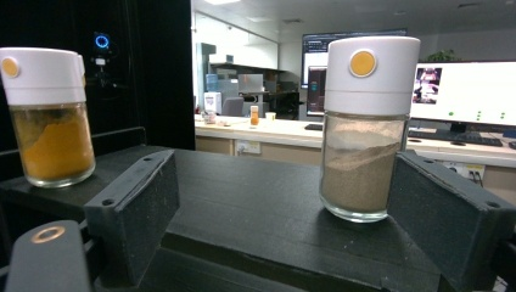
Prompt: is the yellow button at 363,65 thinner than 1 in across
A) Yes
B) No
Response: A

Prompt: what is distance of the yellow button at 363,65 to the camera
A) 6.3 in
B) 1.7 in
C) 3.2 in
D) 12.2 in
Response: A

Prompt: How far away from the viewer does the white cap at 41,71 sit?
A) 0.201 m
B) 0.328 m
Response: A

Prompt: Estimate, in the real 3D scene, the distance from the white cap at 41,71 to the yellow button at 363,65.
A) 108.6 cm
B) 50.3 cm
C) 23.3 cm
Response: C

